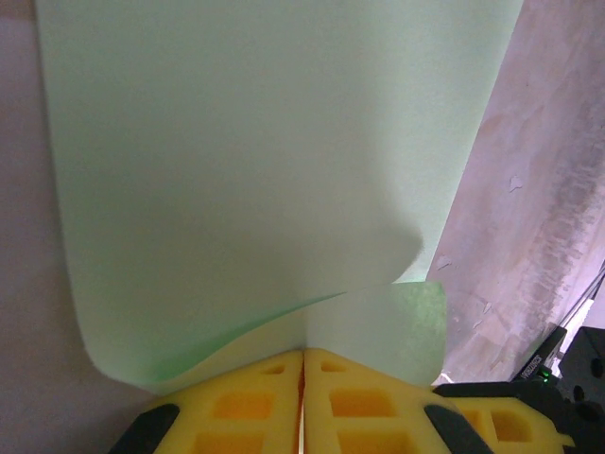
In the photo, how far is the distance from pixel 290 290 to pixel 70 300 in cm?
4.2

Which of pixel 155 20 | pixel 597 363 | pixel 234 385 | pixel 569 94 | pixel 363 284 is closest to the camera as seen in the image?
pixel 155 20

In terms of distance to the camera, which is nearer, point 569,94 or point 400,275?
point 400,275

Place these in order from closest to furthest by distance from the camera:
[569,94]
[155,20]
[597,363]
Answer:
1. [155,20]
2. [597,363]
3. [569,94]

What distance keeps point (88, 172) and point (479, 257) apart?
15.1 centimetres

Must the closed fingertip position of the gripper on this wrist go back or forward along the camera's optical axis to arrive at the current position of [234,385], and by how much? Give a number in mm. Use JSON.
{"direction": "back", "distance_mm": 22}

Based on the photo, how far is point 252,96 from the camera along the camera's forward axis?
2.29 inches

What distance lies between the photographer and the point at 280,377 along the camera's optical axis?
0.241 feet

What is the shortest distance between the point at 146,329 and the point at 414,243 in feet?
0.253

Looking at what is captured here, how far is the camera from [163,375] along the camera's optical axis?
0.217ft

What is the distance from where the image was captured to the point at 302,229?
7.5 centimetres

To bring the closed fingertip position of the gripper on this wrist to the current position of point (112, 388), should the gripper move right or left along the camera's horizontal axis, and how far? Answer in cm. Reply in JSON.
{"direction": "left", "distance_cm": 3.1}

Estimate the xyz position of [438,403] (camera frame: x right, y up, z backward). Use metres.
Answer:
(0.025, -0.030, -0.065)

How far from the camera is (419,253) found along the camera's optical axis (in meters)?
0.113

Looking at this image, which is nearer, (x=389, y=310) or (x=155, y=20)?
(x=155, y=20)

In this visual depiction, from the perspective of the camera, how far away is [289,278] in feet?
0.256

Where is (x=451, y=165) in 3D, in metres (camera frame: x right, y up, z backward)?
(0.045, 0.019, -0.107)

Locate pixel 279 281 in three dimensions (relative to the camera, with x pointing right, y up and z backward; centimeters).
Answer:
(-0.3, -1.0, -7.6)

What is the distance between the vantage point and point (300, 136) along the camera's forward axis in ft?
0.218

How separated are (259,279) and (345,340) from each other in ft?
0.124

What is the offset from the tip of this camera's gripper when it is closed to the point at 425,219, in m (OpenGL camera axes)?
(0.037, 0.037, -0.014)

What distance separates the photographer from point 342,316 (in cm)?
9.5

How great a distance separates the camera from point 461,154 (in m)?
0.110

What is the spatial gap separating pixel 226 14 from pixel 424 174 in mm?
66

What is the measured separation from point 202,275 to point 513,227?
16.0cm

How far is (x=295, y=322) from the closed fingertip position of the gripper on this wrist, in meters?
0.017

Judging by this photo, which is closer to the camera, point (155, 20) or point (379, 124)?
point (155, 20)
